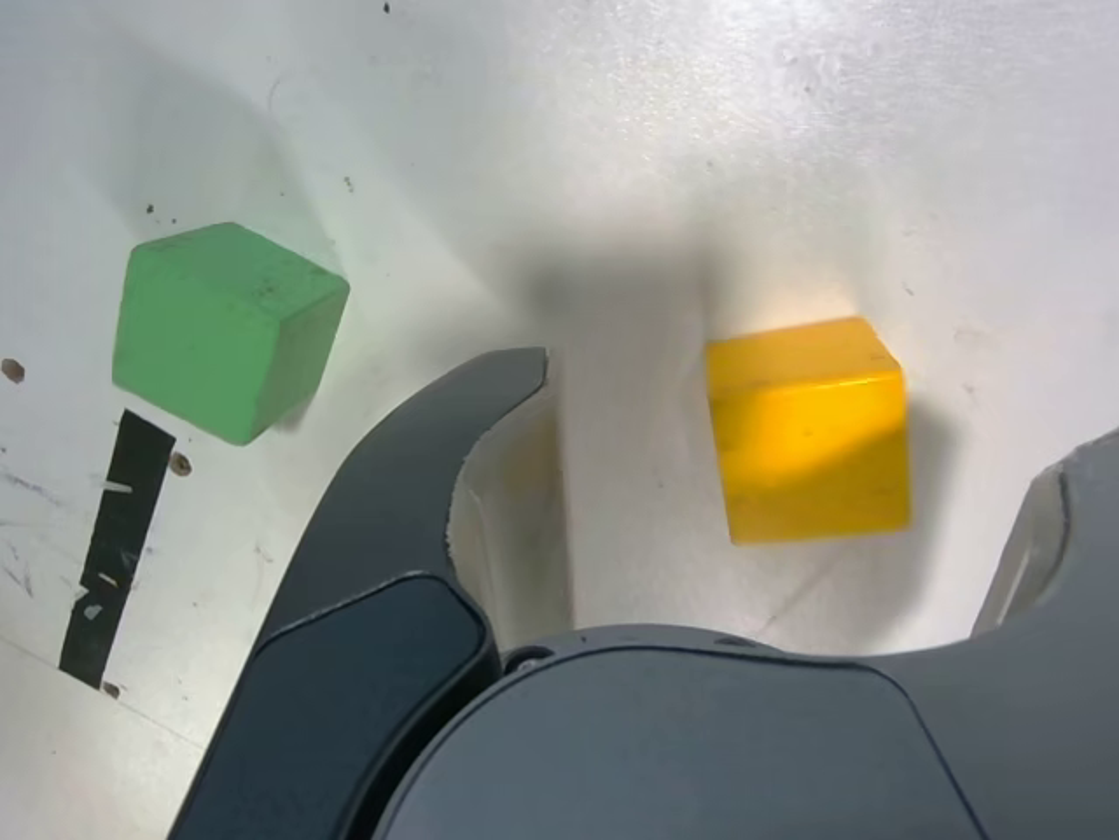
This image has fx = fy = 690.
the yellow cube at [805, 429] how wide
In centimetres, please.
About 4.0 cm, judging by the image.

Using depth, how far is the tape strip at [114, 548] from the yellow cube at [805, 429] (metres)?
0.256 m or so.

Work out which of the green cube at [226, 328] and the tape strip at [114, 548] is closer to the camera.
The green cube sits closer.

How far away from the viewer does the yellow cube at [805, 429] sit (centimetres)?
About 14.9 cm from the camera.

